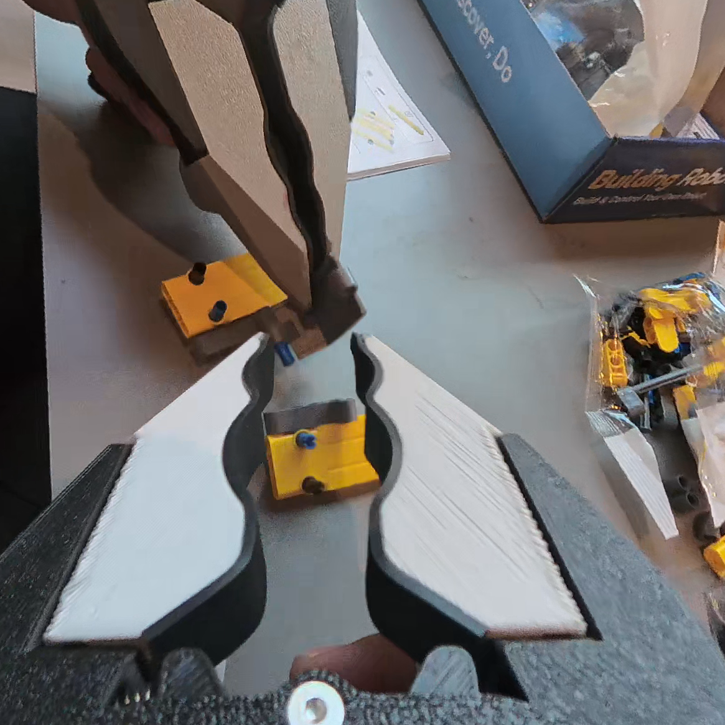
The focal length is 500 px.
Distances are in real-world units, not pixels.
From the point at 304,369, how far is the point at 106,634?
15.1cm

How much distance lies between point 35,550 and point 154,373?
12.2cm

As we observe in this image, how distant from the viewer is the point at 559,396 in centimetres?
24.7

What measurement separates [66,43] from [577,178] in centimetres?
27.0

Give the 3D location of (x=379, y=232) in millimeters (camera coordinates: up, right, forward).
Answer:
(65, 7, 259)

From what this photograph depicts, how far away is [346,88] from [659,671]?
18.5 centimetres

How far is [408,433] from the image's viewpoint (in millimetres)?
98

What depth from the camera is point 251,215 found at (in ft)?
0.547

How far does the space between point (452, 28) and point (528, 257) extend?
18.1cm

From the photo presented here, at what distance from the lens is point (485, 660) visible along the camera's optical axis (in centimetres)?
6.3

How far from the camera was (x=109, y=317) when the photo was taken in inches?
7.37

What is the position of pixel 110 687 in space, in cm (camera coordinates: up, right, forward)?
(-3.7, -2.9, 5.3)

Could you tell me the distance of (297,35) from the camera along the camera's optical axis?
0.169 metres

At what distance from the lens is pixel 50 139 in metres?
0.217

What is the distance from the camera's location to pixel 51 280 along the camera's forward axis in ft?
0.611

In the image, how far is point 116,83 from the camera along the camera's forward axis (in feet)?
0.652

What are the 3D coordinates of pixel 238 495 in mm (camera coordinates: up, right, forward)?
(-22, -21, 80)
